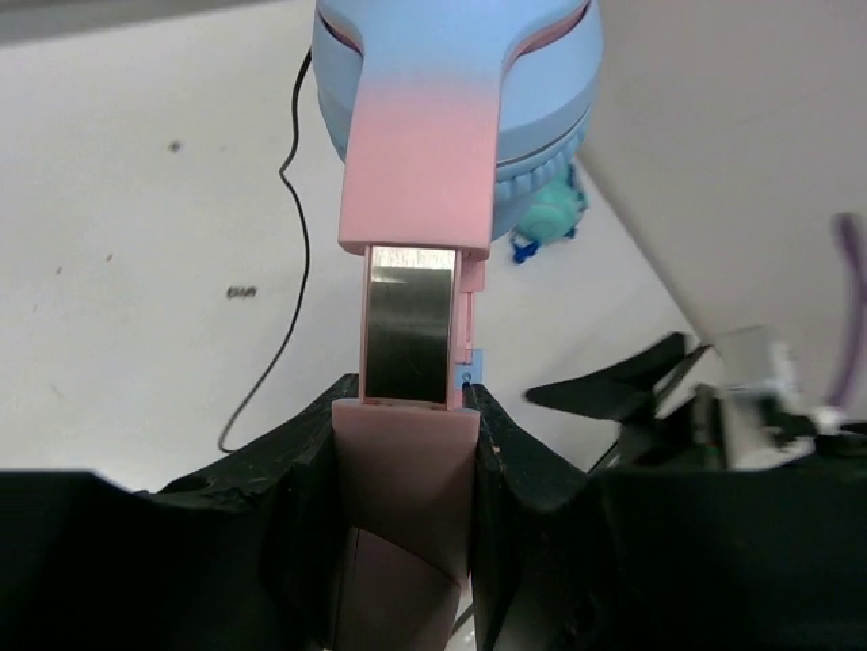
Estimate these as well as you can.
Does the metal slider have a width larger than 4 cm?
no
As the image shows it, is the blue ear cup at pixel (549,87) left or right of the metal slider?
right
With respect to the picture, does the metal slider head down or up to reach the blue ear cup?
up
